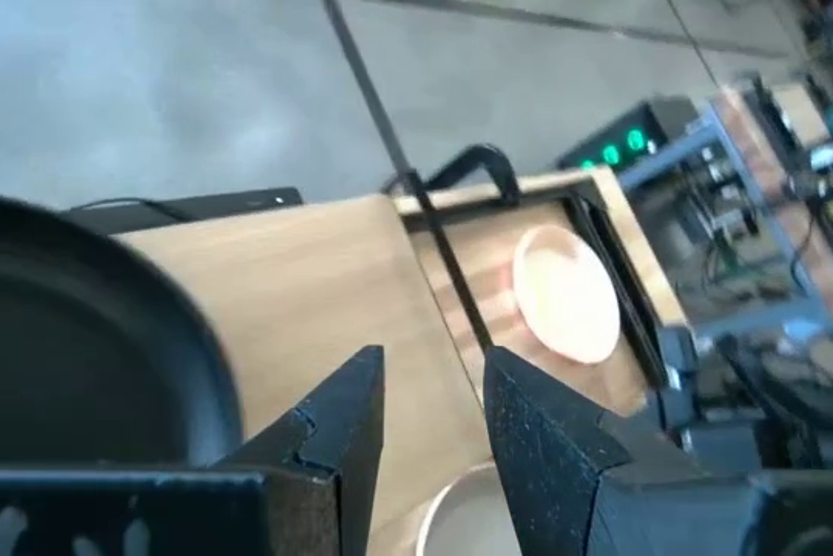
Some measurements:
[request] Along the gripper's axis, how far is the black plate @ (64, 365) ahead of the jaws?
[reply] 0.083 metres ahead.
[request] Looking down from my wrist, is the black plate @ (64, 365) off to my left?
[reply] Yes
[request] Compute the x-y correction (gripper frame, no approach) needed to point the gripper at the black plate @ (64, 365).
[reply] Move 0.147 metres to the left and 0.046 metres down.
